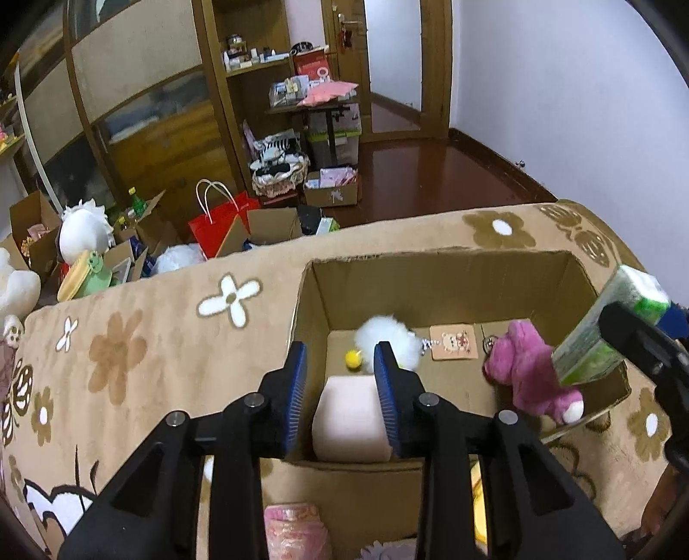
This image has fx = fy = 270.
3D distance between the pink roll at (349, 418) and the box at (431, 276) (inches) = 5
depth to the box at (431, 276) (inches) = 8
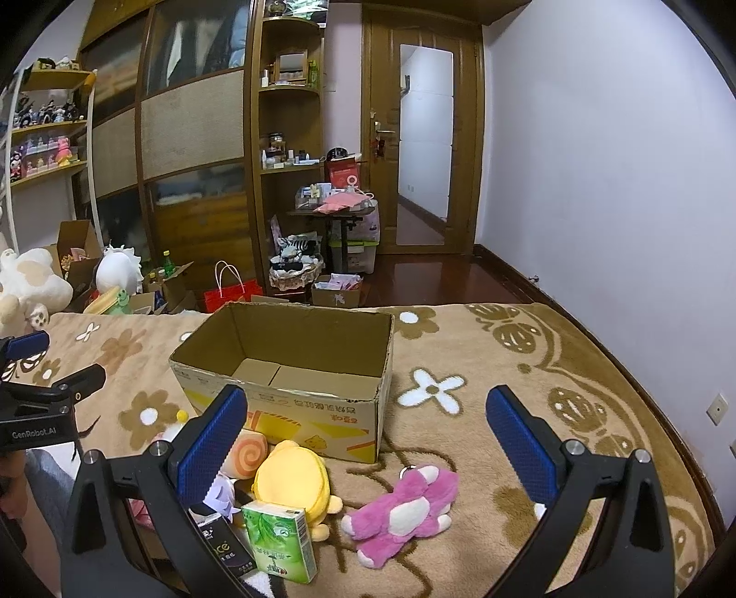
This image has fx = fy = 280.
3D distance between the plush toys at (405, 515) and the empty cardboard box at (295, 368) (inches) = 11
depth to the plush toys at (405, 515) (inches) = 7
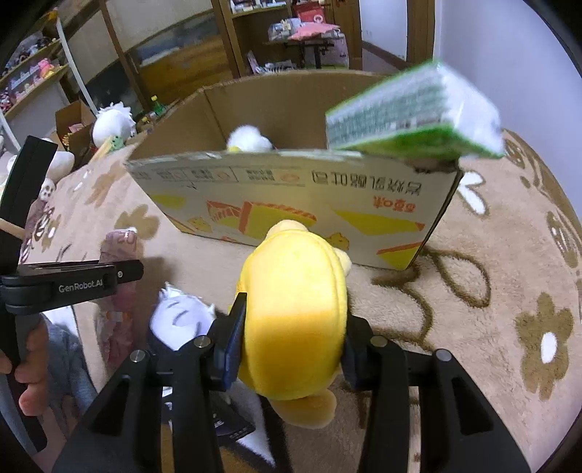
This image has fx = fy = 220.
3D distance between the green pack at (411, 117) and the yellow plush toy at (294, 313) (inches) = 3
depth to the green pack at (411, 117) (inches) = 2
